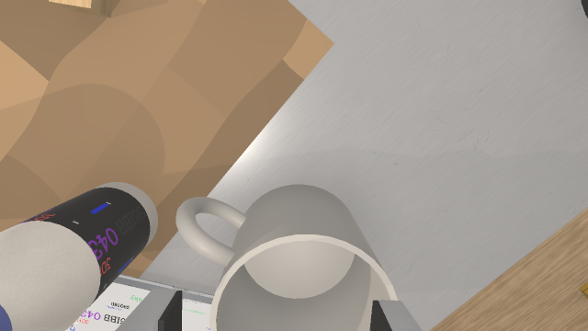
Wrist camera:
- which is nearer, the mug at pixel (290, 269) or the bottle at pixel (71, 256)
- Should be the bottle.
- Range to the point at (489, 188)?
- Depth: 24.9 cm.
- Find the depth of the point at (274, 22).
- 22.4 cm from the camera.
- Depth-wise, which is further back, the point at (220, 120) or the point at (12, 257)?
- Probably the point at (220, 120).
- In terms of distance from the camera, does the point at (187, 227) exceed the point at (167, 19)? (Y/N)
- N
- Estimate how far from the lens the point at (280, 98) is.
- The depth is 23.3 cm.
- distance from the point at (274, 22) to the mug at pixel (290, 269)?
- I get 17.1 cm.
